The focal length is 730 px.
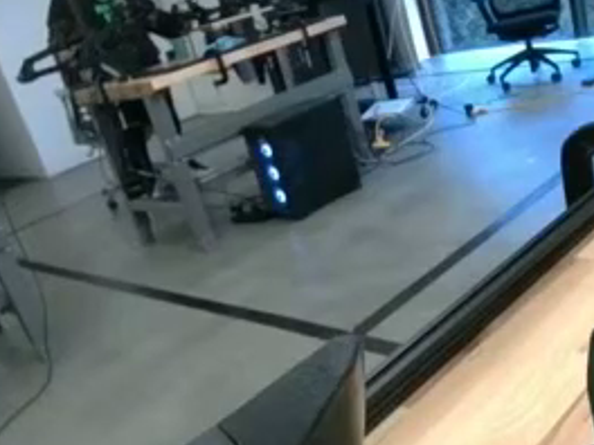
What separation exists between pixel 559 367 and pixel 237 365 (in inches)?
82.50

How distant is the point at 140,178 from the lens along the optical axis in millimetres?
3944

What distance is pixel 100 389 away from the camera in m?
2.606

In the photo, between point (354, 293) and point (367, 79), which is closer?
point (354, 293)

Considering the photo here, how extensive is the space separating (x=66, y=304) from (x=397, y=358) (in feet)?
10.893

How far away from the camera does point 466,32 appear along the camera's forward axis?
562.0 cm

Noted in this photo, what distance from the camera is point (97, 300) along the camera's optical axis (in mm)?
3466

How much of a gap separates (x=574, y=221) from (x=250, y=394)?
5.862 ft

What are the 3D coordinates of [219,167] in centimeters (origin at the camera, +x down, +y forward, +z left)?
(-29.7, 408.2, 40.3)

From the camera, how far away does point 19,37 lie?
6239mm

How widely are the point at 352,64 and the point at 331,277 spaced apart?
8.001 feet

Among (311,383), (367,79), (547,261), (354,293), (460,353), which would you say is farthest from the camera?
(367,79)

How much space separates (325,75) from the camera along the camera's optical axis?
13.110 feet

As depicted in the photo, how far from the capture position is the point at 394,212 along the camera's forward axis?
339.6 cm

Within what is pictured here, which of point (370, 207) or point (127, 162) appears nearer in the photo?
point (370, 207)

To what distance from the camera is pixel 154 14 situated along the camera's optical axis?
389.7 cm

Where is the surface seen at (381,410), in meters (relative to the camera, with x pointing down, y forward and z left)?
(0.111, 0.426, -0.051)

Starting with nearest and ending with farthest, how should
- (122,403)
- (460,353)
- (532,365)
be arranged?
1. (532,365)
2. (460,353)
3. (122,403)

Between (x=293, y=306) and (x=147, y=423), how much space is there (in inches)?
27.90

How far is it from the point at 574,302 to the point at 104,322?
9.567 feet

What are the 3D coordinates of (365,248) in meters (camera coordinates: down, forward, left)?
(0.110, 3.076, -0.299)

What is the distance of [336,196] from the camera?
376.9 cm

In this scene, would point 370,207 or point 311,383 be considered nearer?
point 311,383
